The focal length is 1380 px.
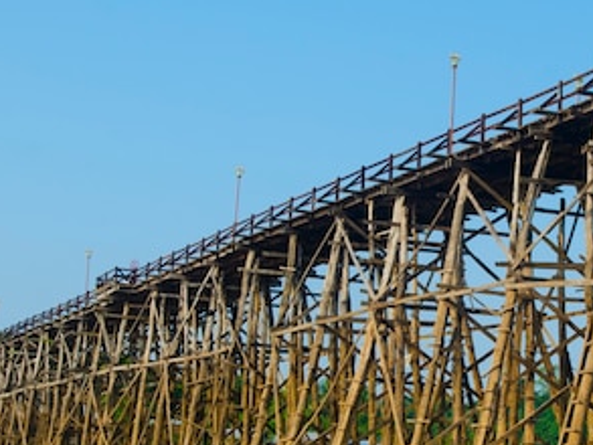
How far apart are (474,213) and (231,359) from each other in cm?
1044

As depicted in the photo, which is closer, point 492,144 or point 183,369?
point 492,144

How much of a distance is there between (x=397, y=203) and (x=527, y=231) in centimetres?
535

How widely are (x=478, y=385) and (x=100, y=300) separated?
21028mm

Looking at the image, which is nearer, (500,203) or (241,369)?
(500,203)

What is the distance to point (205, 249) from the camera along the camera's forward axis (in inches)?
1648

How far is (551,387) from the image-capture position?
28142 mm

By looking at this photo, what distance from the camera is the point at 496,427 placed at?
27.2m

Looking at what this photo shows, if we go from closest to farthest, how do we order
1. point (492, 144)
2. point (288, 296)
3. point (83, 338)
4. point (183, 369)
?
point (492, 144), point (288, 296), point (183, 369), point (83, 338)

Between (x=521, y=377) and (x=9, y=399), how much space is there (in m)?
36.7

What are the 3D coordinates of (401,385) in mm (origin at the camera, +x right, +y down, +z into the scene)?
(2325, 3613, 30544)

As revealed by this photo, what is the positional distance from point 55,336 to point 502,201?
111ft

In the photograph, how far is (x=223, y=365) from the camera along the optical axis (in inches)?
1564

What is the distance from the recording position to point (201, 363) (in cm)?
4145

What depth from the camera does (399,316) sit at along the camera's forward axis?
101ft

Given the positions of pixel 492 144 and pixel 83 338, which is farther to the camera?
pixel 83 338

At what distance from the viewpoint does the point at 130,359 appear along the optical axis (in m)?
57.2

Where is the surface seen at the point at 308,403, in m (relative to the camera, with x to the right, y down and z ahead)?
(0.30, 4.53, 34.60)

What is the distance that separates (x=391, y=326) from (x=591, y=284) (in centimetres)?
842

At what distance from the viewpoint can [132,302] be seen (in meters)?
49.0

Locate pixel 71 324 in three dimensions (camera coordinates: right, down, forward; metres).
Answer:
(-8.64, 3.97, 54.39)

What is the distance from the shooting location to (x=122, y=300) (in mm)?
48705

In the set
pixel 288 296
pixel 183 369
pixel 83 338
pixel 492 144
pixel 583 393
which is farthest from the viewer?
pixel 83 338
